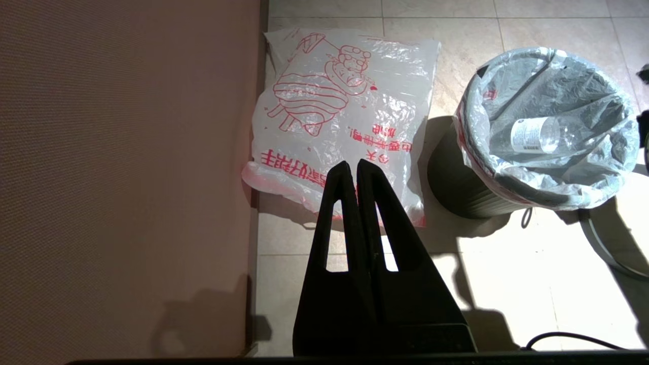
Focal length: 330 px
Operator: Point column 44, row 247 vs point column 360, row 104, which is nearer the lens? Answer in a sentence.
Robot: Between point column 44, row 247 and point column 360, row 104, the one closer to the camera is point column 44, row 247.
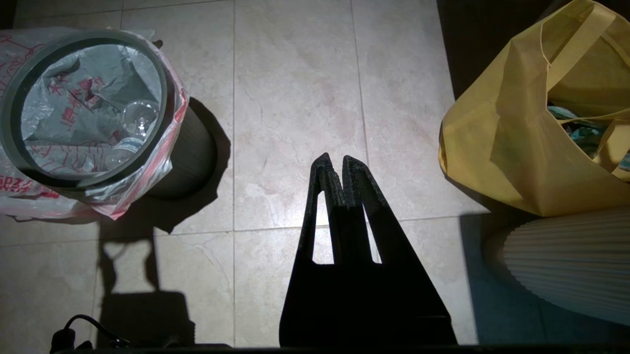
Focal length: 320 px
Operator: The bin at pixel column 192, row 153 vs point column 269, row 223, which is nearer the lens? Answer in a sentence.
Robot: Between the bin at pixel column 192, row 153 and point column 269, row 223, the one closer to the camera is the bin at pixel column 192, row 153.
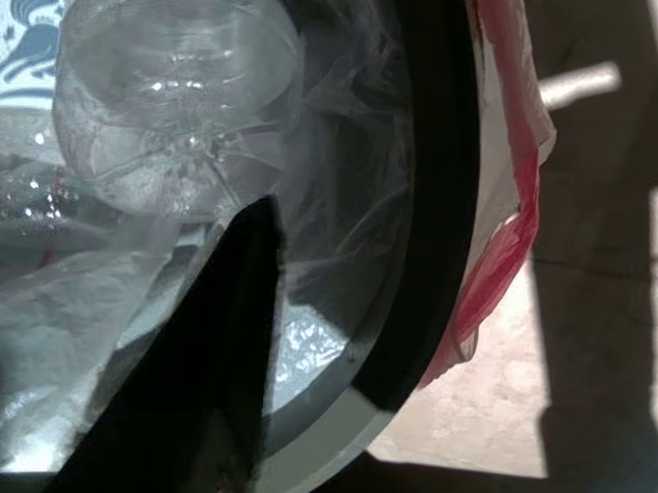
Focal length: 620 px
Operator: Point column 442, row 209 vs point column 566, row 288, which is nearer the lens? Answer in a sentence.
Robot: Between point column 442, row 209 and point column 566, row 288, the one closer to the camera is point column 442, row 209.
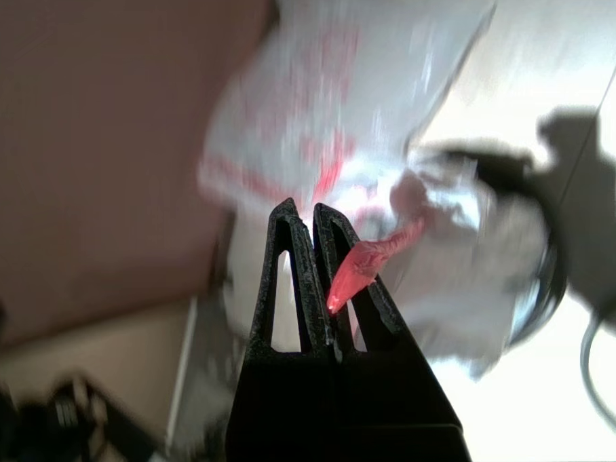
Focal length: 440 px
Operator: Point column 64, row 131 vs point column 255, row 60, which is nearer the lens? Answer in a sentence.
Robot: Between point column 64, row 131 and point column 255, row 60, the one closer to the camera is point column 64, row 131.
